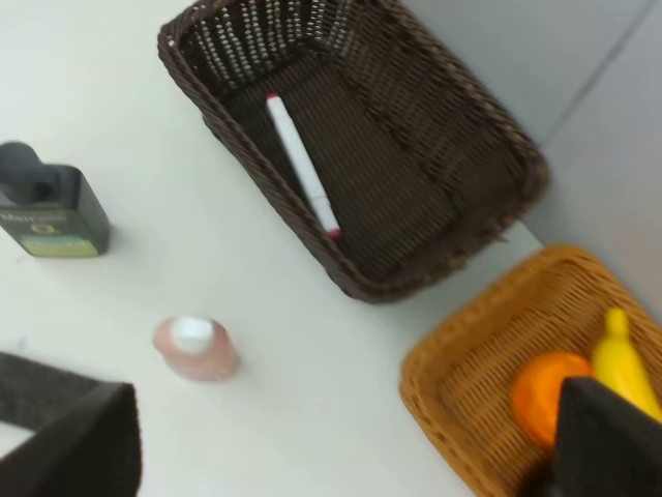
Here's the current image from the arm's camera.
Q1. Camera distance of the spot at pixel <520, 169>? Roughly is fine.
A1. 50 cm, roughly.

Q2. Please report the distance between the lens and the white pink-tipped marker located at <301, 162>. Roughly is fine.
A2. The white pink-tipped marker located at <301, 162> sits about 54 cm away.

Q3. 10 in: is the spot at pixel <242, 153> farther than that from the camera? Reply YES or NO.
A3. YES.

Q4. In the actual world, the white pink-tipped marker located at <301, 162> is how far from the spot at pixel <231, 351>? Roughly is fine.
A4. About 18 cm apart.

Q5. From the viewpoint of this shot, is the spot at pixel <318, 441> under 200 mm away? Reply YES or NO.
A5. NO.

